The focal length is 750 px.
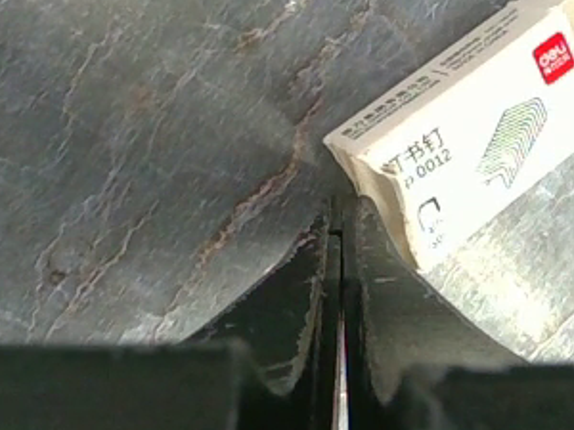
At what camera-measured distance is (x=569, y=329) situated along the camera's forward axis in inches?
7.90

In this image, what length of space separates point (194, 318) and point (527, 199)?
8.3 centimetres

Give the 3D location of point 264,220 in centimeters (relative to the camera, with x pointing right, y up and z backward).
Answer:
(-0.4, -0.1, -14.8)

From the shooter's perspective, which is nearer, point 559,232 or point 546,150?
point 546,150

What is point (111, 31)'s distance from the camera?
123 mm

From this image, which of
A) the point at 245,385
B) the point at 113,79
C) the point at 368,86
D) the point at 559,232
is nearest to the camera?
the point at 245,385

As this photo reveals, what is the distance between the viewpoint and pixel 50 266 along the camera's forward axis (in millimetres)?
134

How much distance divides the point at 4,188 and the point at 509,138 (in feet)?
0.303

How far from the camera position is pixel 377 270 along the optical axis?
4.21 inches

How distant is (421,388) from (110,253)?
0.108 m

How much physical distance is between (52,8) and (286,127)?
0.047 m

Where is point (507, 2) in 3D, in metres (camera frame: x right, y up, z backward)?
(0.047, 0.045, -0.153)

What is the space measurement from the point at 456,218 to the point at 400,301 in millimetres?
56

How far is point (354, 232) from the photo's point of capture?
12.6 centimetres

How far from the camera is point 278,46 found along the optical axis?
0.135 meters

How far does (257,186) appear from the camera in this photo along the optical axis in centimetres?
14.4

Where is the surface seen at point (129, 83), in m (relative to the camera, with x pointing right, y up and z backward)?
(-0.026, 0.022, -0.127)

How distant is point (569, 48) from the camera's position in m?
0.144

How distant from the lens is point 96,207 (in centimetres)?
13.3

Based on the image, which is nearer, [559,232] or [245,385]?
[245,385]

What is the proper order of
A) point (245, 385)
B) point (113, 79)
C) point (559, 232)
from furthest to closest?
point (559, 232) > point (113, 79) > point (245, 385)

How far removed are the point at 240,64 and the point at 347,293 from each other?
52mm

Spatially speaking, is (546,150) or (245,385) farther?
(546,150)
